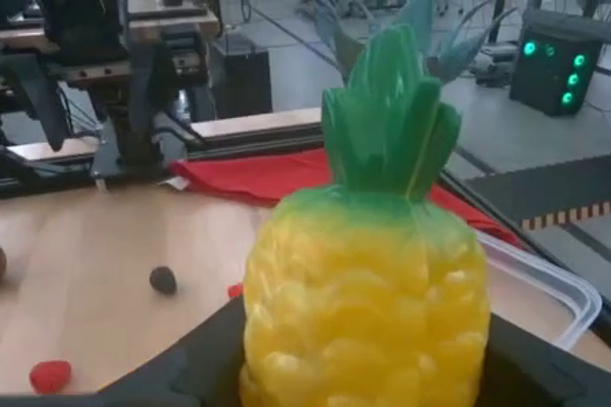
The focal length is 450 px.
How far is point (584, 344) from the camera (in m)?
0.353
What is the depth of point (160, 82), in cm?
37.4
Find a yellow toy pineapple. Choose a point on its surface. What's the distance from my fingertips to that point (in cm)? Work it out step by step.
Where the fingertips would meet: pixel (345, 319), depth ≈ 10.9 cm
Yellow toy pineapple: pixel (365, 341), depth ≈ 6.7 cm
Ahead = object depth - fingertip depth = 6.7 - 10.9 = -4.2 cm
Right of the fingertips ≈ -0.1 cm
Down from the fingertips ≈ -0.4 cm
Distance = sqrt(ahead^2 + right^2 + down^2) = sqrt((-4.2)^2 + (-0.1)^2 + (-0.4)^2) = 4.2 cm
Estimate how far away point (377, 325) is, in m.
0.067
